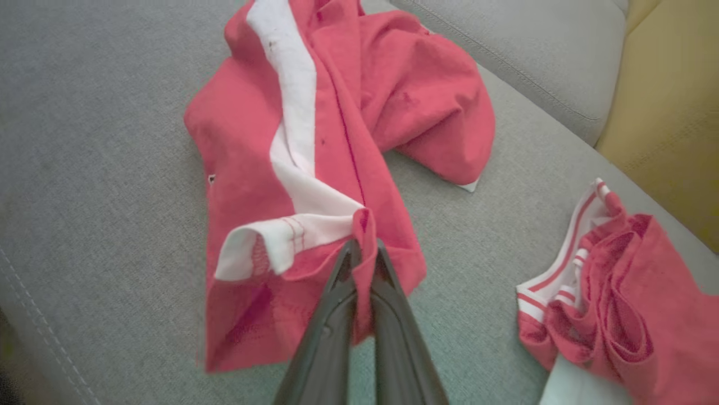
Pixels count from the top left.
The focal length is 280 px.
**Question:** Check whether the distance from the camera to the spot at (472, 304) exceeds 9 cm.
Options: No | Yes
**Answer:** Yes

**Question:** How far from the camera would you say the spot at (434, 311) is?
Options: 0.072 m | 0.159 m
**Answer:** 0.159 m

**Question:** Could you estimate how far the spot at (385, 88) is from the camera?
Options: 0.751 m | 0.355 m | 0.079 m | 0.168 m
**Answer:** 0.168 m

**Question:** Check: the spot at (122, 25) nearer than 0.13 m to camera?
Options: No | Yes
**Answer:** No

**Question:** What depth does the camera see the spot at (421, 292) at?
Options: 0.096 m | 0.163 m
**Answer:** 0.163 m

